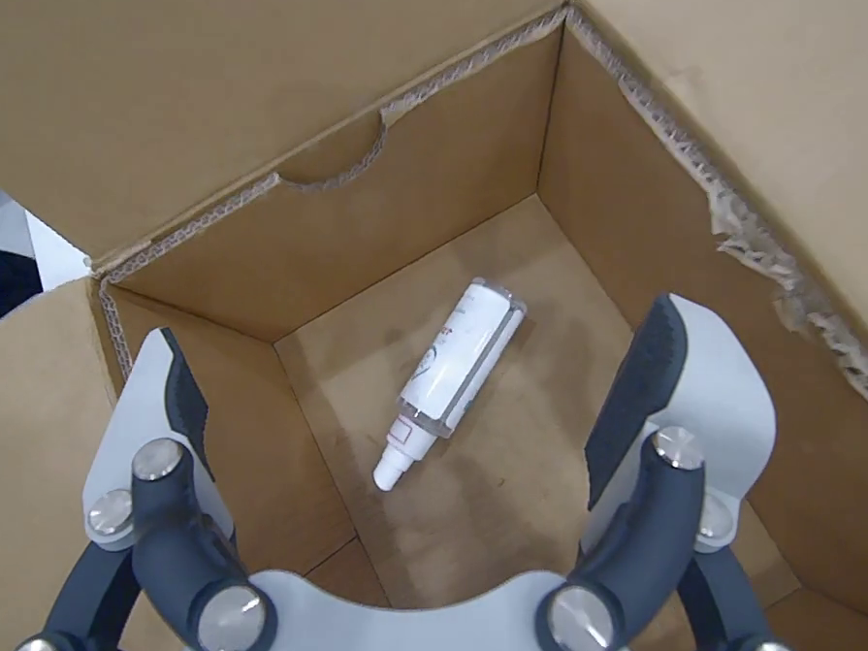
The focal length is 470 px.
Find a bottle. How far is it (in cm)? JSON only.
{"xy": [455, 371], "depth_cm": 27.0}
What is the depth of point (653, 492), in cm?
6.9
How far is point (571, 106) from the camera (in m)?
0.220
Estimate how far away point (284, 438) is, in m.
0.270
